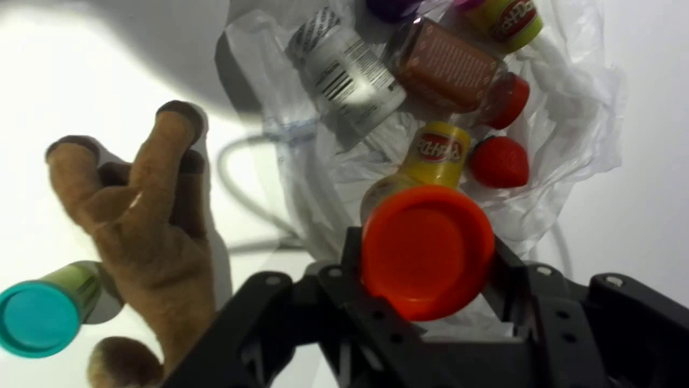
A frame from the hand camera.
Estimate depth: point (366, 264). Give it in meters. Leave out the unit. 0.147
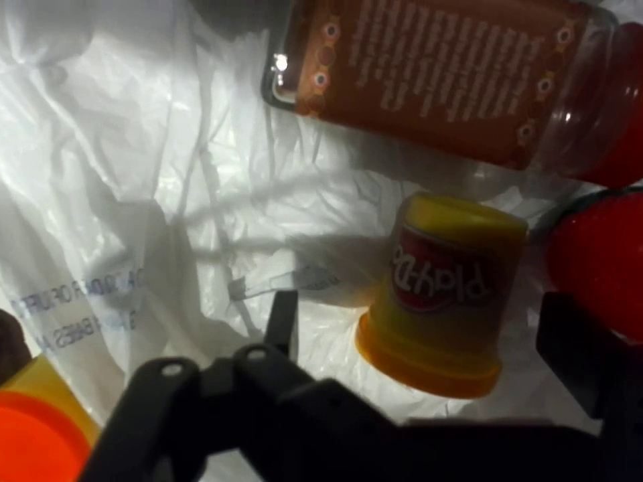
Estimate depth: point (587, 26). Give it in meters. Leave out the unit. 0.122
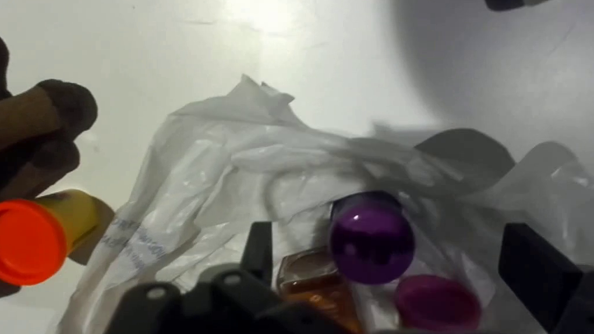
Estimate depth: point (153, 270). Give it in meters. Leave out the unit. 0.265
